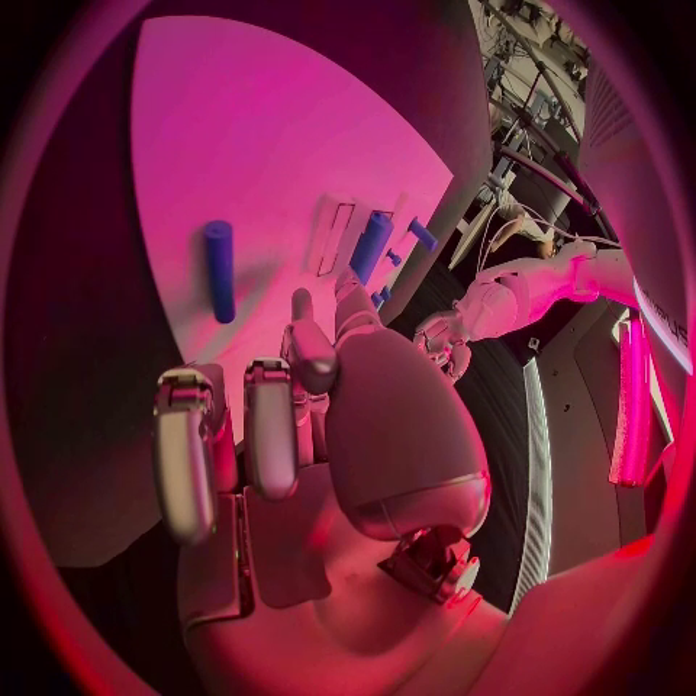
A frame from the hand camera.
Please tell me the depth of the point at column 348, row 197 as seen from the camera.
5 inches.
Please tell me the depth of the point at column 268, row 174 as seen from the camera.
3 inches.
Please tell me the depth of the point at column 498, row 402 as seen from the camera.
58 inches.
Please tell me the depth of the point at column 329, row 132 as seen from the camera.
3 inches.
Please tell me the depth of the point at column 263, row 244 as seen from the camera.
4 inches.
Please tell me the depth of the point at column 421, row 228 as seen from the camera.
9 inches.
